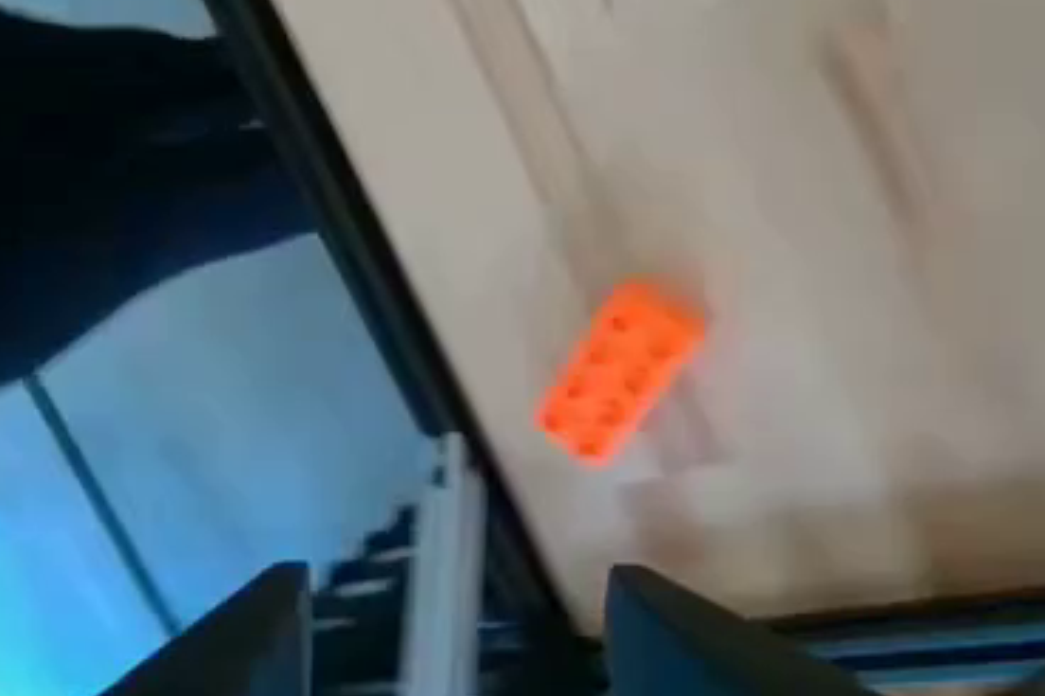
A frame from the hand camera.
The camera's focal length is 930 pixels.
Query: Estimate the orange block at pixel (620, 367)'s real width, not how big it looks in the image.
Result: about 37 mm
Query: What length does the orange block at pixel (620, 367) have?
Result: about 72 mm
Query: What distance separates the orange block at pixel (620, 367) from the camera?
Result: about 325 mm
